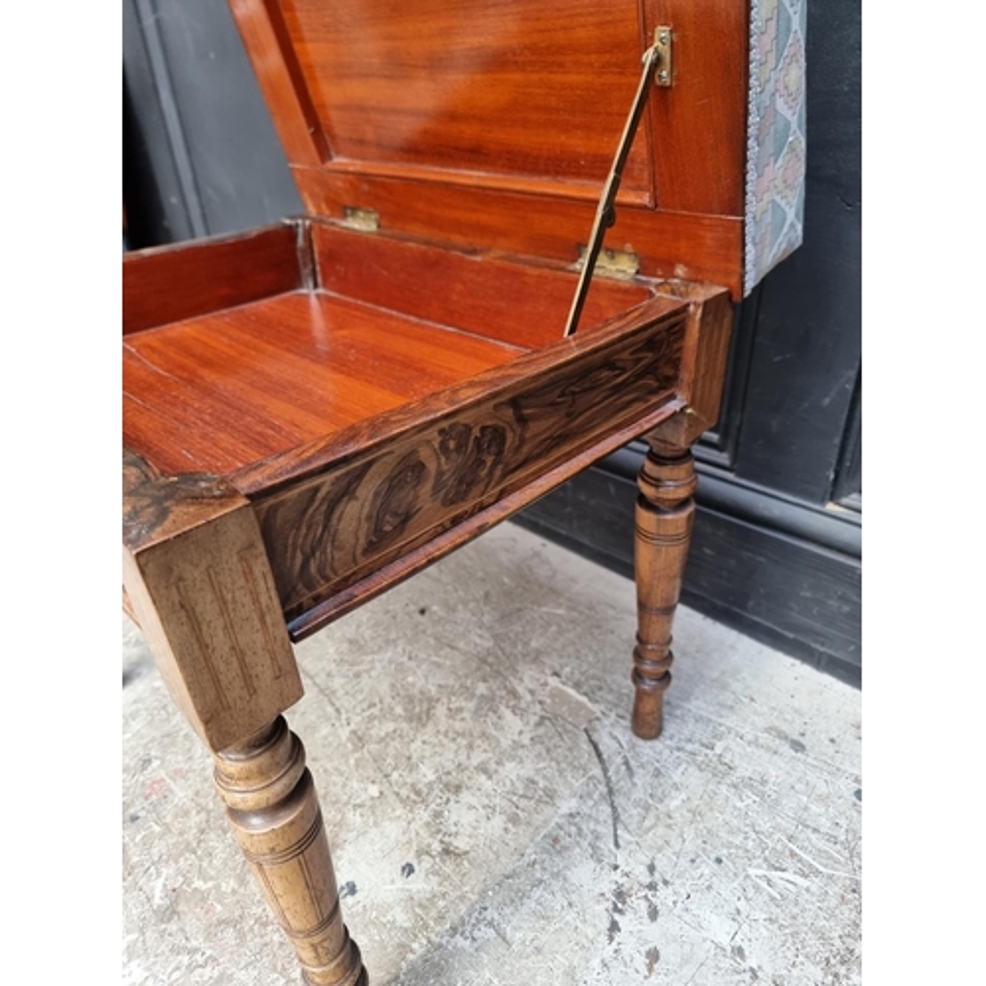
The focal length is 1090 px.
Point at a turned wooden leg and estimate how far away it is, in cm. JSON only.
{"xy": [657, 576], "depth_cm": 88.8}
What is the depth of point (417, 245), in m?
0.94
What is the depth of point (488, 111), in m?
0.83
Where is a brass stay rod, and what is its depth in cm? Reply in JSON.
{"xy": [612, 186], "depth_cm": 72.6}
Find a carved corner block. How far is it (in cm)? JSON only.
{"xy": [208, 602], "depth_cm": 55.6}
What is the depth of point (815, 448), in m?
1.02
